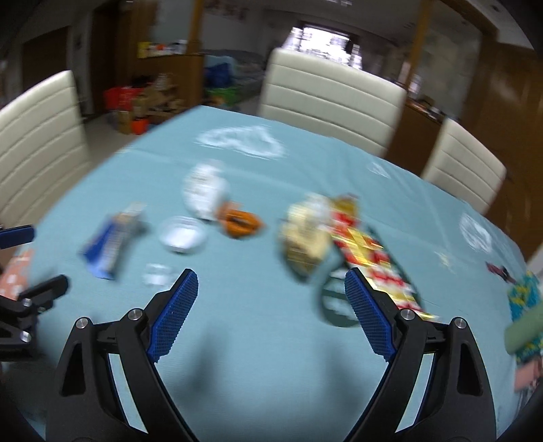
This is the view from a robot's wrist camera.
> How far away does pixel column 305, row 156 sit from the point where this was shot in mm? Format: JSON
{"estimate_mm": 383}
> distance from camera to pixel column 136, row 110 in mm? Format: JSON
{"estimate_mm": 1728}
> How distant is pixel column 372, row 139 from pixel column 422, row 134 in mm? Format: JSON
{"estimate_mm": 1456}
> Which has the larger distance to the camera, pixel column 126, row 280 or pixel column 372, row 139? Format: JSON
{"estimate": "pixel column 372, row 139"}
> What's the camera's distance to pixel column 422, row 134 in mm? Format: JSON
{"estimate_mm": 1403}
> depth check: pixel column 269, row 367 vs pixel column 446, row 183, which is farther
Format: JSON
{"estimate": "pixel column 446, row 183"}
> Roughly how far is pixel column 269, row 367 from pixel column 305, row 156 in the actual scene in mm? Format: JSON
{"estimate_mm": 347}
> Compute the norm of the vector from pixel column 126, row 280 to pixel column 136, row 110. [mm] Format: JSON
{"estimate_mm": 2409}
